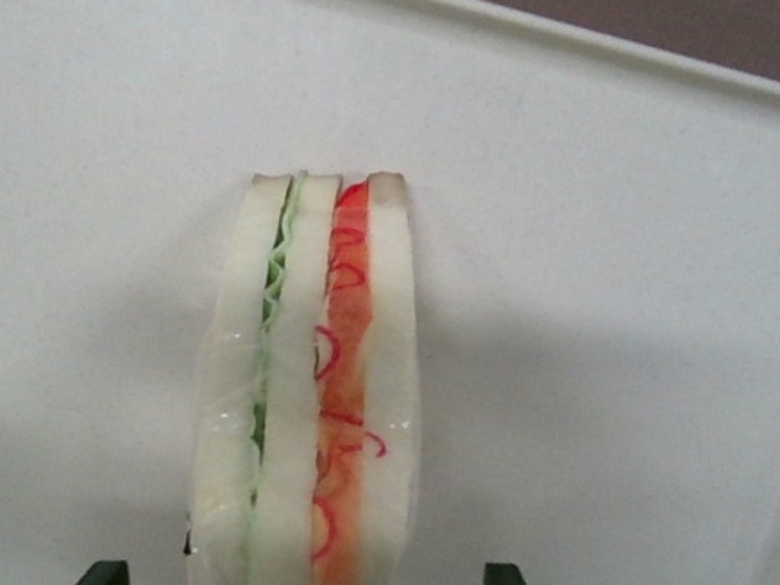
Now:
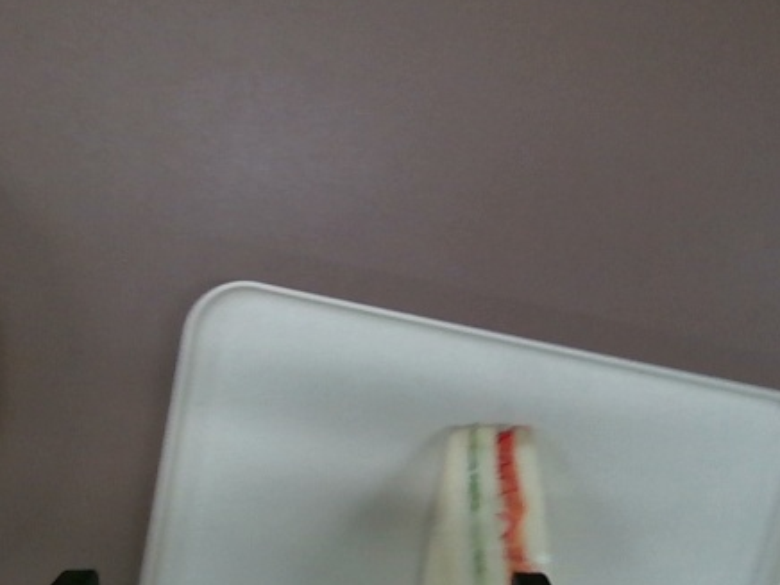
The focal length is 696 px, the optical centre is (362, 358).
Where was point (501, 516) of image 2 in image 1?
[322, 334]
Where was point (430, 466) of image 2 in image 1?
[215, 252]
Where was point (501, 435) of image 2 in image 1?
[347, 190]
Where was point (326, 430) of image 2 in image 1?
[9, 176]
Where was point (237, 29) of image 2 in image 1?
out of view
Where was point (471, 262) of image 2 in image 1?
out of view
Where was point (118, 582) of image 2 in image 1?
out of view
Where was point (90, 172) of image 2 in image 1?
out of view
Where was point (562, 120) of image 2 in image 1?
out of view
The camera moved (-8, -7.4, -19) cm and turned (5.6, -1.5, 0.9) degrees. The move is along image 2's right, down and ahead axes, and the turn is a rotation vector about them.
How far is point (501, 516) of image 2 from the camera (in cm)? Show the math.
In image 1: (322, 334)
Lens distortion: small
Without the rotation = (322, 334) rotated by (-5.6, 1.5, -0.9) degrees = (340, 403)
Shift in x = 340 − 501 = -161 px
Pixels from centre = 340 − 362 = -22 px
Depth = (focal length × move right − pixels from centre × move ahead) ÷ shift = (696 × (-8) − (-22) × (-19)) ÷ (-161) = (-5568 − 418) ÷ (-161) = -5986 ÷ (-161) = 37.2 cm
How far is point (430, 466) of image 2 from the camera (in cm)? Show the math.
In image 1: (215, 252)
Lens distortion: small
Without the rotation = (215, 252) rotated by (-5.6, 1.5, -0.9) degrees = (234, 323)
Shift in x = 234 − 430 = -196 px
Pixels from centre = 234 − 362 = -128 px
Depth = (focal length × move right − pixels from centre × move ahead) ÷ shift = (696 × (-8) − (-128) × (-19)) ÷ (-196) = (-5568 − 2432) ÷ (-196) = -8000 ÷ (-196) = 40.8 cm
